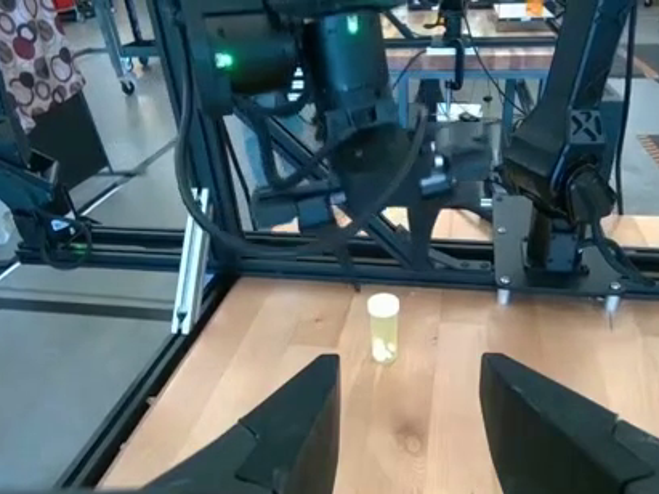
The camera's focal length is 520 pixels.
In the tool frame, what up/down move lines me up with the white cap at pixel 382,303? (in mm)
120 mm down
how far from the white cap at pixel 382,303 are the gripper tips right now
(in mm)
350 mm
